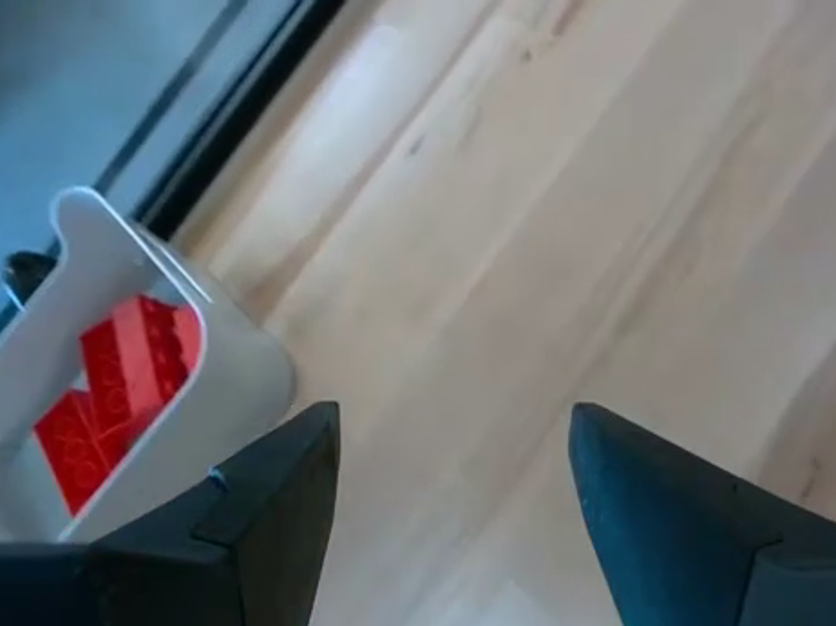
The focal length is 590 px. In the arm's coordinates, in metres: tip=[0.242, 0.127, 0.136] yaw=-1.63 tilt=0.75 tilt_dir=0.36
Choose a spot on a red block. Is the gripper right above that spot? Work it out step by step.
Red block: pixel (64, 427)
Spot straight below the gripper: (570, 485)
Error right in the picture ~ -0.267 m
Error up in the picture ~ 0.036 m
Picture right, in the arm's axes = (cos(yaw), sin(yaw)) = (cos(-1.63), sin(-1.63)) = (-0.059, -0.998)
Picture up, in the arm's axes = (-sin(yaw), cos(yaw)) = (0.998, -0.059)
Move = error right * picture right + error up * picture up = -0.267 * (-0.059, -0.998) + 0.036 * (0.998, -0.059) = (0.052, 0.264) m
Target = tip + move = (0.242, 0.127) + (0.052, 0.264) = (0.294, 0.391) m
Distance to move = sqrt(0.052**2 + 0.264**2) = 0.269 m
Lined up (within 0.02 m)? 0.269 >= 0.02, so no
